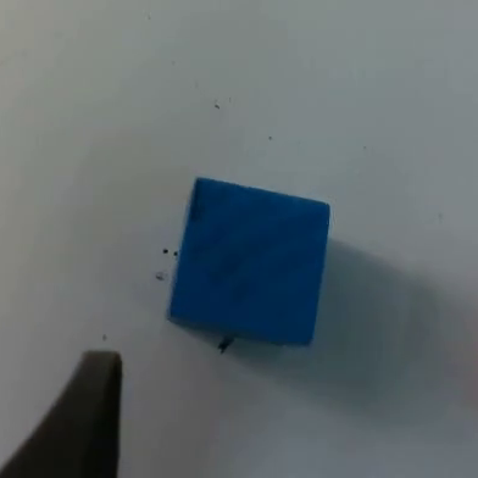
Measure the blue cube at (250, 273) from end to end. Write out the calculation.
Real size ≈ 5.2 cm
Opposite edges: (238, 337), (266, 192)
Size in the image = √((266 - 238)² + (337 - 192)²) = 148 px
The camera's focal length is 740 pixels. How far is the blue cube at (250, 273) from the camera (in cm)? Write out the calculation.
Distance = focal length · real size / size in the image = 740 · 5.2 / 148 = 26.0 cm
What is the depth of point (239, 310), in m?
0.253
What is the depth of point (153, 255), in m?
0.309
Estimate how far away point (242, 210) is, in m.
0.262
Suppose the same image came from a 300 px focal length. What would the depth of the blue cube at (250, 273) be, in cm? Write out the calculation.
Distance = focal length · real size / size in the image = 300 · 5.2 / 148 = 10.5 cm
